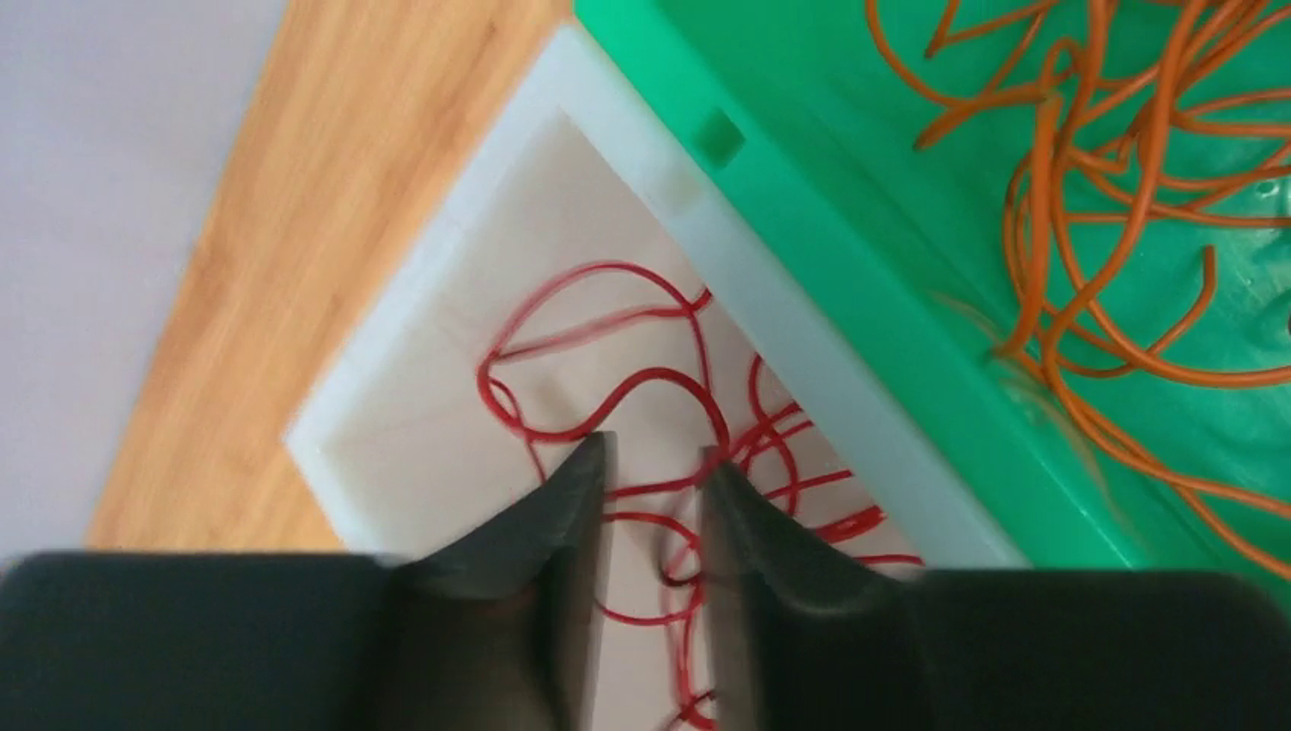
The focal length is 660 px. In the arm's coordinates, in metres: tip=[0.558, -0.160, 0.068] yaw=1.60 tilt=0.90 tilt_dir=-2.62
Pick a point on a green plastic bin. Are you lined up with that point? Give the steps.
Green plastic bin: at (831, 220)
Where the gripper would land, going straight down: (717, 430)
Offset right in the image ≈ 0.050 m
Offset up in the image ≈ 0.046 m
Image right, in the arm's axes = (cos(yaw), sin(yaw)) = (cos(1.60), sin(1.60)) = (-0.029, 1.000)
Image up, in the arm's axes = (-sin(yaw), cos(yaw)) = (-1.000, -0.029)
Move = offset right × image right + offset up × image up = 0.050 × (-0.029, 1.000) + 0.046 × (-1.000, -0.029) = (-0.047, 0.049) m
Target = tip + move = (0.558, -0.160) + (-0.047, 0.049) = (0.511, -0.111) m
Length of the move = √((-0.047)² + 0.049²) = 0.068 m
Lined up (within 0.02 m)? 0.068 ≥ 0.02, so no
